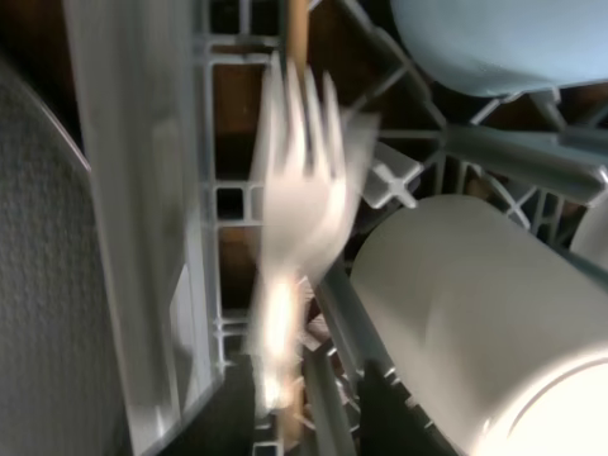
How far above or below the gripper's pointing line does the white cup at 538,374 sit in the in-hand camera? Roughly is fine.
Up: 4 mm
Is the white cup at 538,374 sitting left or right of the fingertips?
Right
